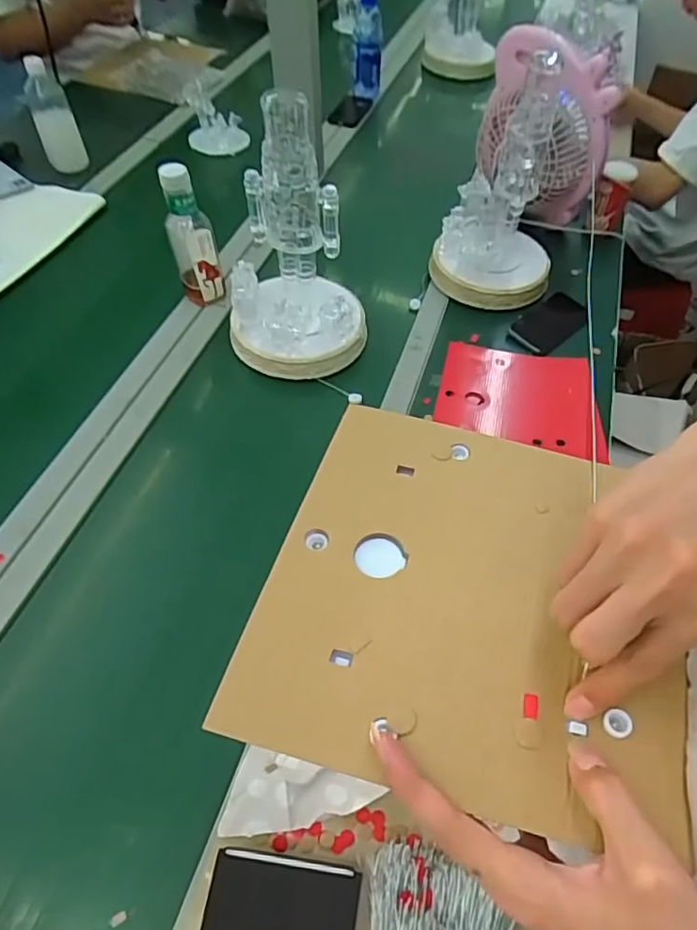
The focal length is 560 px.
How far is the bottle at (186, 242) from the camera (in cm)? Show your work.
Edge pixels: (166, 162), (211, 304)
Actual size ≈ 23.6 cm
Size in pixels = sqrt((211 - 166)^2 + (304 - 162)^2) = 149 px
Distance from the camera = focal length * actual size / size in pixels = 560 * 23.6 / 149 = 88.7 cm
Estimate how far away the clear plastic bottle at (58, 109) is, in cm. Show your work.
Edge pixels: (29, 54), (75, 173)
Actual size ≈ 25.5 cm
Size in pixels = sqrt((75 - 29)^2 + (173 - 54)^2) = 128 px
Distance from the camera = focal length * actual size / size in pixels = 560 * 25.5 / 128 = 111.6 cm
